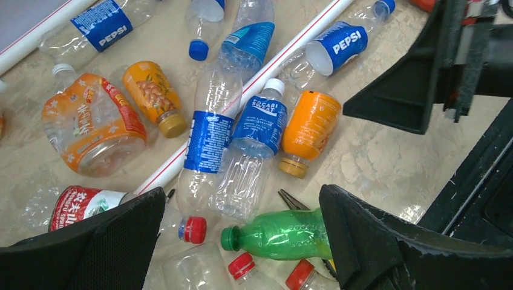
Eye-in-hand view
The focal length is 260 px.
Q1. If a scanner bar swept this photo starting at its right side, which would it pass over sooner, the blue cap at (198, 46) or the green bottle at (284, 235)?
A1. the green bottle

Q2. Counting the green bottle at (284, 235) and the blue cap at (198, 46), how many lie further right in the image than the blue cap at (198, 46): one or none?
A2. one

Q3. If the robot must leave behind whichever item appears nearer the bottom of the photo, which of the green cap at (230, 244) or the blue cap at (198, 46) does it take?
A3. the blue cap

